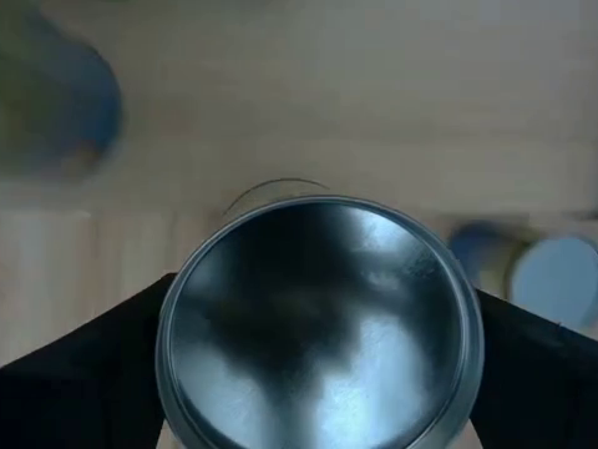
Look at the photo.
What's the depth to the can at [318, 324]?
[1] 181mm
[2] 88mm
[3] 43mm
2
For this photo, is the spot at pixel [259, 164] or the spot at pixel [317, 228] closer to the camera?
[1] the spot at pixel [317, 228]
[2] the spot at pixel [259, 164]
1
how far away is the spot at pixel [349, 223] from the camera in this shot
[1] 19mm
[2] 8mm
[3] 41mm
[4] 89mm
4
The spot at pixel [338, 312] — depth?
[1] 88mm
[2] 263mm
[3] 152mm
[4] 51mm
1
